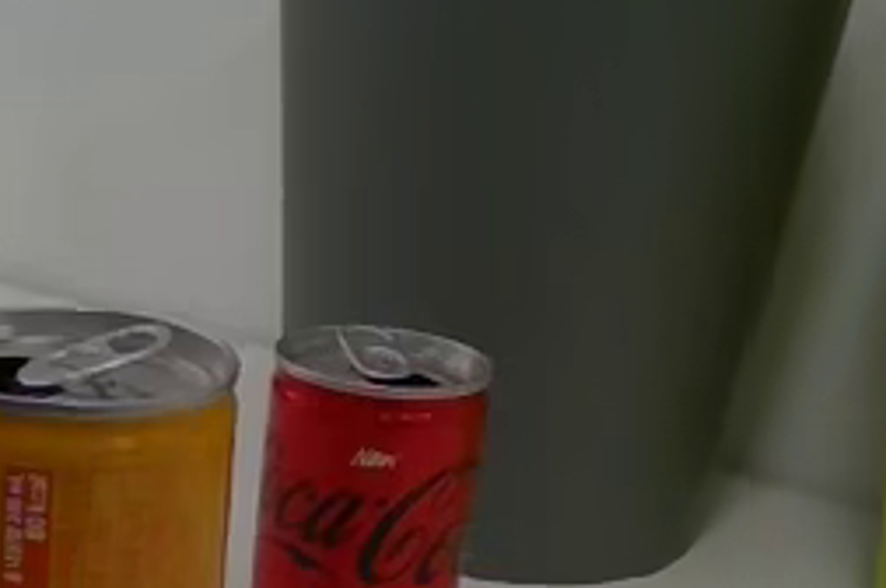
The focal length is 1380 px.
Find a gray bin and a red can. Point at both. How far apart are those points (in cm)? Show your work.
Gray bin: at (593, 131), depth ≈ 40.0 cm
Red can: at (369, 474), depth ≈ 30.7 cm
Offset across the image ≈ 12.2 cm
Depth offset = 40.0 - 30.7 = 9.3 cm
Distance = √(offset across the image² + depth offset²) = √(12.2² + 9.3²) = 15.3 cm
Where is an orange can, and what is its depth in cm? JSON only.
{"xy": [61, 530], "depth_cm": 19.2}
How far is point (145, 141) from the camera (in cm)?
72.4
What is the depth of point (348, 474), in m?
0.308
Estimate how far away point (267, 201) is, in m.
0.692
